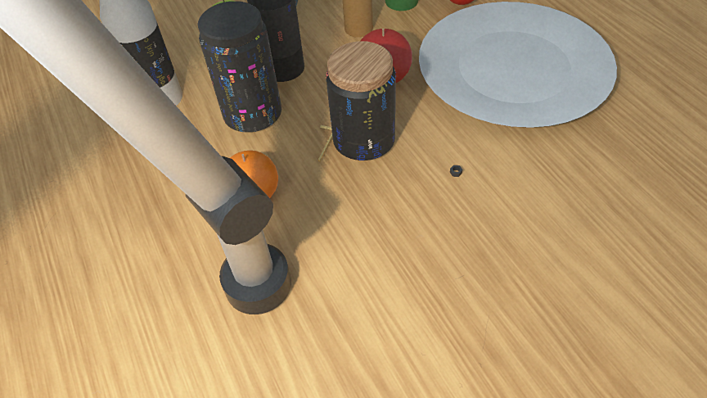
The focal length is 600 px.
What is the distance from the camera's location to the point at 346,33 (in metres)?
0.891

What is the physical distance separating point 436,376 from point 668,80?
523 mm

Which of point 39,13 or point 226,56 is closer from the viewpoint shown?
point 39,13

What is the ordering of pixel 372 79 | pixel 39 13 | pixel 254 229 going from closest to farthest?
pixel 39 13
pixel 254 229
pixel 372 79

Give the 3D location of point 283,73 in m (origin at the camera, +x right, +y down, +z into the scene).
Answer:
(-0.096, -0.172, 0.820)

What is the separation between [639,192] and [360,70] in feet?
1.137

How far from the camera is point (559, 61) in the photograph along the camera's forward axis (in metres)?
0.823

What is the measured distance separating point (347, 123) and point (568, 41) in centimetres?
37.3

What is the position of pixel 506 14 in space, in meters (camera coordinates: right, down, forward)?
(0.224, -0.272, 0.881)

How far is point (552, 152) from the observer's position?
727mm

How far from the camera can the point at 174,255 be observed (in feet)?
2.172

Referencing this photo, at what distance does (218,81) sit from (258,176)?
0.445ft

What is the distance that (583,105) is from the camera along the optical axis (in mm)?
754

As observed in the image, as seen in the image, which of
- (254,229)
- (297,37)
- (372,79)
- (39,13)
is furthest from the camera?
(297,37)

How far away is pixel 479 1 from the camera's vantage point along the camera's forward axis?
92.4 cm

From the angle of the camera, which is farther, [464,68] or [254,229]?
[464,68]

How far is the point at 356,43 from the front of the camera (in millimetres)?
674

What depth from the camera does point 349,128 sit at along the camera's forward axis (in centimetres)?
68.7

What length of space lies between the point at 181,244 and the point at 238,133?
6.87 inches

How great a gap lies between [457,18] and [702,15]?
358mm

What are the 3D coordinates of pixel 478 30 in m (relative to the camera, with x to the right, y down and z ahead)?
(0.181, -0.244, 0.868)

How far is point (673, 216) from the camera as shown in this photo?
660 mm
